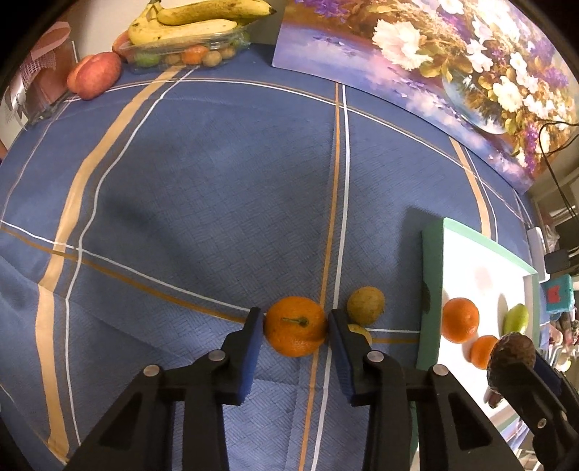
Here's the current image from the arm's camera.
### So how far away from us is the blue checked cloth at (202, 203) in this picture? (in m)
0.143 m

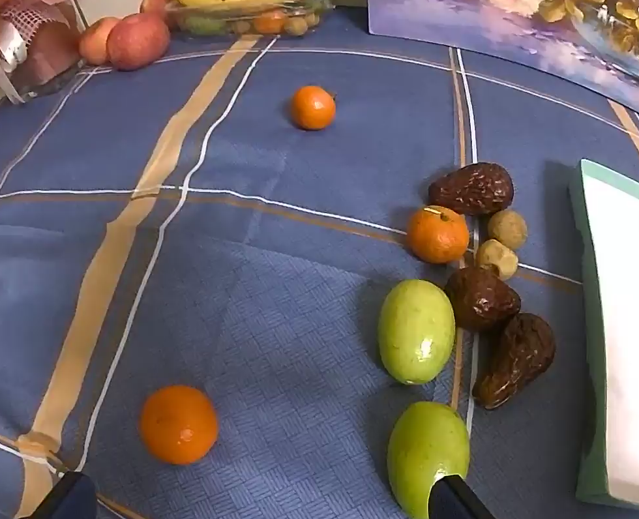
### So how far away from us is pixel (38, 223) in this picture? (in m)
0.271 m

